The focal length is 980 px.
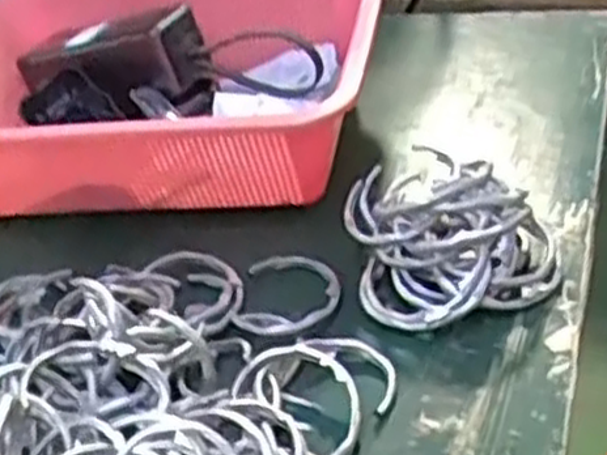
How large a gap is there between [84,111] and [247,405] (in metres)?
0.29

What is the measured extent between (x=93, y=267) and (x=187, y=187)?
83 millimetres

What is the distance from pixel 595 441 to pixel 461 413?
2.945ft

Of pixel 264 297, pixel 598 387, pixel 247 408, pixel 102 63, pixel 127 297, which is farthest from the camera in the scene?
pixel 598 387

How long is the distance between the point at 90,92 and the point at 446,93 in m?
0.24

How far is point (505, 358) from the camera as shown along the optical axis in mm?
460

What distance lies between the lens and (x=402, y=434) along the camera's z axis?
433 millimetres

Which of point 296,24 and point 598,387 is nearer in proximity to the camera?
point 296,24

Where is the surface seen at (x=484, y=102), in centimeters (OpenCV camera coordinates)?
(11.8, -8.2, 64.0)

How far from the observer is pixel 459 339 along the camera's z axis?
47.6 cm

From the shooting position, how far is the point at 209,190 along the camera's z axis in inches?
22.30

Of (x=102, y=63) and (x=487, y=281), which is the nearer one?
(x=487, y=281)

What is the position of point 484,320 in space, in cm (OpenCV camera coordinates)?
(8.9, 4.6, 48.0)

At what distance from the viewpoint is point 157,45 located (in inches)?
24.25

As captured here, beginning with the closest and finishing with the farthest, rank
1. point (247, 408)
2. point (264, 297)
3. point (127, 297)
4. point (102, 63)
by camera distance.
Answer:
point (247, 408) → point (127, 297) → point (264, 297) → point (102, 63)

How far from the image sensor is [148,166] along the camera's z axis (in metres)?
0.55

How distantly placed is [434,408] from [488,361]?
3.9 centimetres

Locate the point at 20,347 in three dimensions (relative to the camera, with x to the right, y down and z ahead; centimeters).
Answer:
(-13.9, 5.9, 47.9)

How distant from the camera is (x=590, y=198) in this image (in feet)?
1.82

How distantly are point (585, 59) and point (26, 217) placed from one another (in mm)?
375

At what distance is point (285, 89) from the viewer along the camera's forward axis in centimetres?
64.1

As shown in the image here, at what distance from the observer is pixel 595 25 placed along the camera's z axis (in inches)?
26.71

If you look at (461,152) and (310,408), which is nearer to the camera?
(310,408)
